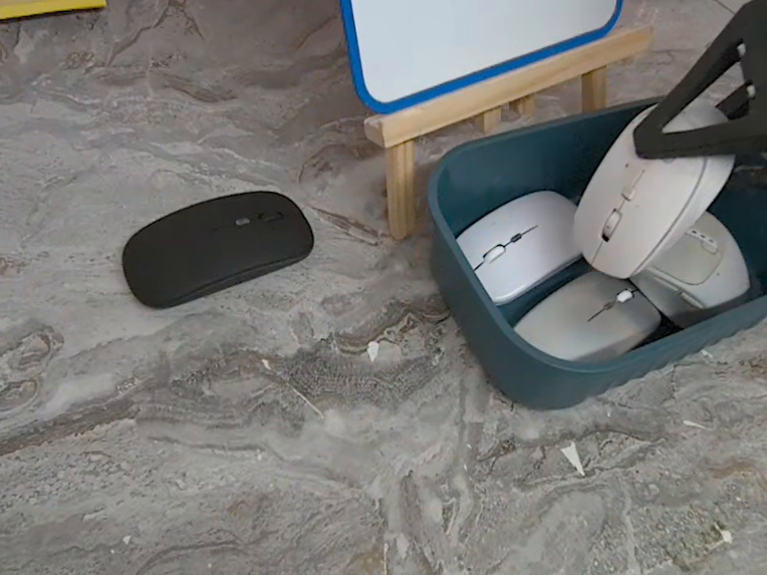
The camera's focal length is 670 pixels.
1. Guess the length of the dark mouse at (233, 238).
10.6 cm
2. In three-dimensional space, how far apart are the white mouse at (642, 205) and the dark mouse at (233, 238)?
23.5 cm
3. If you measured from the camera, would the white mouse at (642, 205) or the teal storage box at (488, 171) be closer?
the white mouse
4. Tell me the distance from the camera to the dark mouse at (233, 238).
40.0 cm
